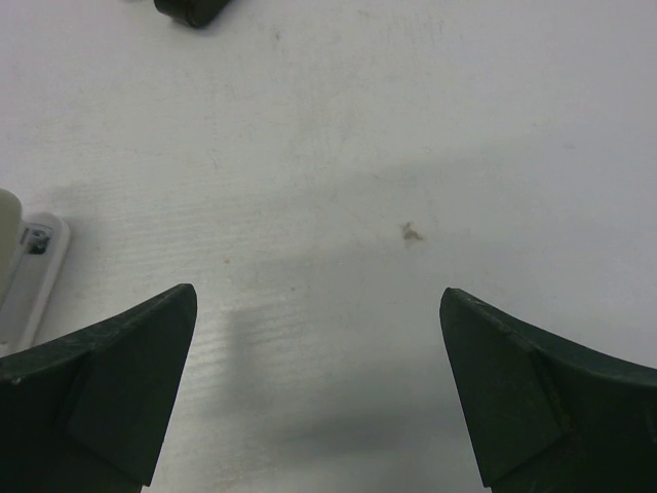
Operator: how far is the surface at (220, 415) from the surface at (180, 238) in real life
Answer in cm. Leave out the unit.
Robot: 8.4
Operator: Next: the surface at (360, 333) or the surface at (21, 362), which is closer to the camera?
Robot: surface at (21, 362)
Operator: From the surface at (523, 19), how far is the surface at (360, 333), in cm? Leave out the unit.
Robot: 21.1
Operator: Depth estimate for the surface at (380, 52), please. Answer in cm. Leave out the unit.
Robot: 23.2
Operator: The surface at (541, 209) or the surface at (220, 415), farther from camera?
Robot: surface at (541, 209)
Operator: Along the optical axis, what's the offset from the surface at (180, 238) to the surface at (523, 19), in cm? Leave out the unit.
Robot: 4.2
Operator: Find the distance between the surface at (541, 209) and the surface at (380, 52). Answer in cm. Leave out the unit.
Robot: 12.4
